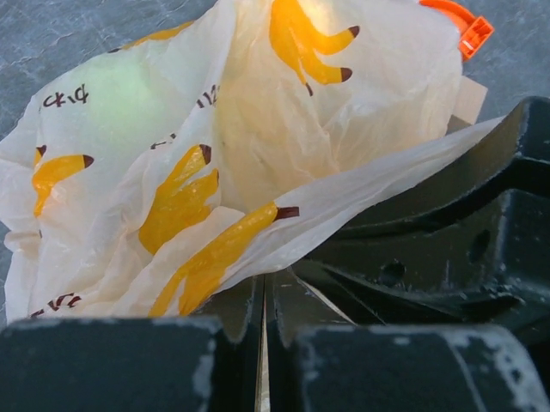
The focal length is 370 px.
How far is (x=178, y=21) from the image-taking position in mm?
257

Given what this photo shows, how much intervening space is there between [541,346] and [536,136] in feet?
0.15

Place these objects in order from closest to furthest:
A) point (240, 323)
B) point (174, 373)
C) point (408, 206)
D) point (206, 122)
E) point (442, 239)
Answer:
point (174, 373) → point (240, 323) → point (442, 239) → point (408, 206) → point (206, 122)

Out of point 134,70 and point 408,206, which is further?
point 134,70

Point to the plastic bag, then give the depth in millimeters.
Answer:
[245,129], 189 millimeters

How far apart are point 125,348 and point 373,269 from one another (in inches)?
3.73

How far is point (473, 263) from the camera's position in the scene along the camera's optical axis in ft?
0.26

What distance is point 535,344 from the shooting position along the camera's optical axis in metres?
0.08

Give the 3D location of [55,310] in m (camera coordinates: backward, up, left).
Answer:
(-0.154, -0.044, 0.092)

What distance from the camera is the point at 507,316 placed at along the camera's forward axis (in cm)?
7.4

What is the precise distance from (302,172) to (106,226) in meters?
0.09

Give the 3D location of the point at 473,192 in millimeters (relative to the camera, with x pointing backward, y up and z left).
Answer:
(-92, 3, -49)

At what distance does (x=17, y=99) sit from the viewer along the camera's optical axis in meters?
0.24

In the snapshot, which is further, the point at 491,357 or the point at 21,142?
the point at 21,142

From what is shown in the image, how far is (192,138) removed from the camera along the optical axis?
6.17 inches

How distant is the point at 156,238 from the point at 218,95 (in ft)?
0.25

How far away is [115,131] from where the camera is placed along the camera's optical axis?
17.2 cm

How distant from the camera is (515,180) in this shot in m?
0.08
